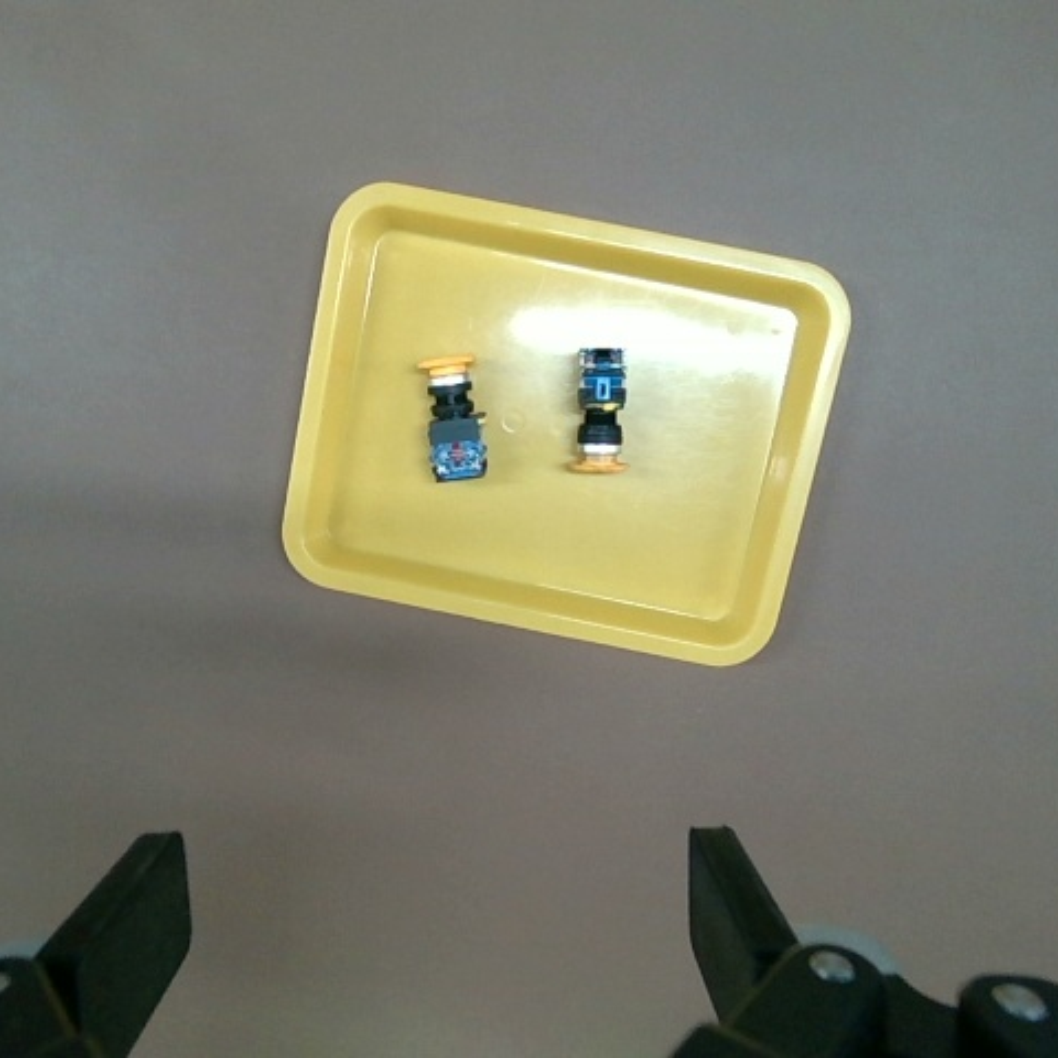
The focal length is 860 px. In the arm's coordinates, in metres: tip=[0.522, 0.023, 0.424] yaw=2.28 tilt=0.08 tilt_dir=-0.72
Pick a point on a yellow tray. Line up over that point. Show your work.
Yellow tray: at (662, 556)
Spot straight below the gripper: (524, 539)
Offset right in the image: about 0.094 m
Offset up in the image: about -0.012 m
Image right, in the arm's axes = (cos(yaw), sin(yaw)) = (cos(2.28), sin(2.28)) = (-0.651, 0.759)
Image up, in the arm's axes = (-sin(yaw), cos(yaw)) = (-0.759, -0.651)
Move = offset right * image right + offset up * image up = 0.094 * (-0.651, 0.759) + (-0.012) * (-0.759, -0.651) = (-0.052, 0.079) m
New position = tip + move = (0.522, 0.023) + (-0.052, 0.079) = (0.470, 0.102) m
Length of the move = sqrt((-0.052)^2 + 0.079^2) = 0.095 m
Lined up already (within 0.02 m)? 0.095 >= 0.02, so no
